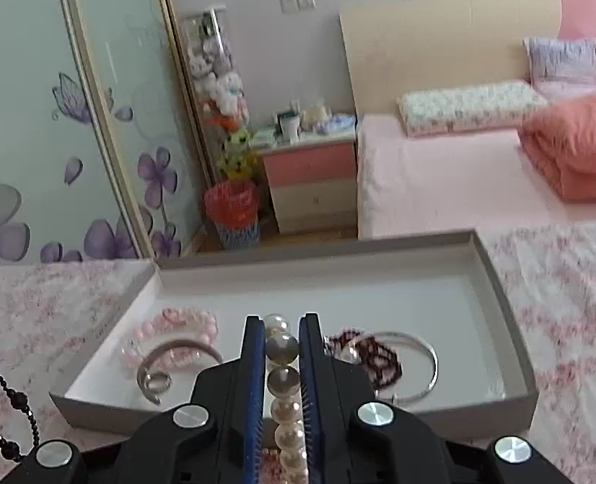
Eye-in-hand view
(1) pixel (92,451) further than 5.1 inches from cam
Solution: no
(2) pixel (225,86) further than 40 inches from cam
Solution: yes
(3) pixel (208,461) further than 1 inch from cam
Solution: yes
